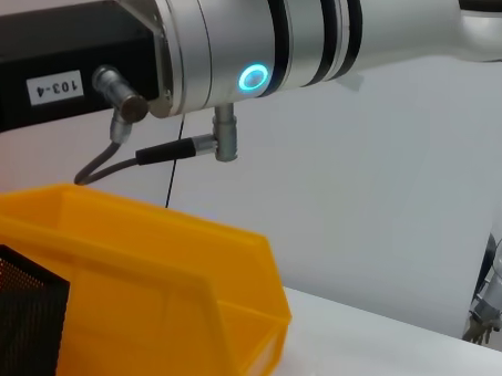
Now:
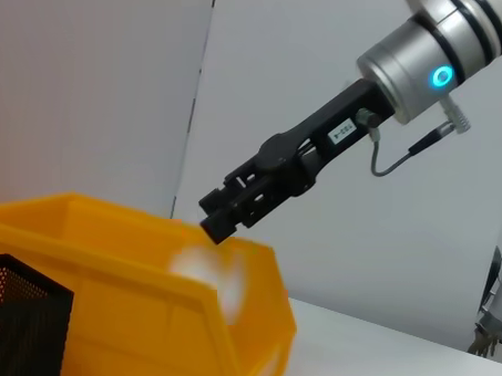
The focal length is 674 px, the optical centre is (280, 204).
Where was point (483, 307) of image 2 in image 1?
[478, 295]
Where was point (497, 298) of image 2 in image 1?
[491, 285]
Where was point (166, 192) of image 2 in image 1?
[161, 183]
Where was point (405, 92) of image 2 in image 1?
moved
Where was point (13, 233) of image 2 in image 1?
[9, 224]
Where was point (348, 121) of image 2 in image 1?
moved
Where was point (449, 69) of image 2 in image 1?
moved
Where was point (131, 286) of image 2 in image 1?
[127, 276]
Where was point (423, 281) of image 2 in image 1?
[418, 269]
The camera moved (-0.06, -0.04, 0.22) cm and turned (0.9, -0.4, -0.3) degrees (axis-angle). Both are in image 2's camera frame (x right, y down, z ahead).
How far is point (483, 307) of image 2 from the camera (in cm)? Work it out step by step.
In image 1: (478, 295)
Lens distortion: small
With the camera's turn undone = (478, 295) rotated by (-0.9, 0.4, 0.3) degrees = (483, 307)
Disparity in x = 483 − 483 = 0 px, too small to triangulate
Depth ≈ 194.1 cm
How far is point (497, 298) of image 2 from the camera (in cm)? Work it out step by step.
In image 1: (491, 285)
Lens distortion: small
With the camera's turn undone = (491, 285) rotated by (-0.9, 0.4, 0.3) degrees = (496, 297)
Disparity in x = 496 − 497 = -1 px, too small to triangulate
Depth ≈ 188.2 cm
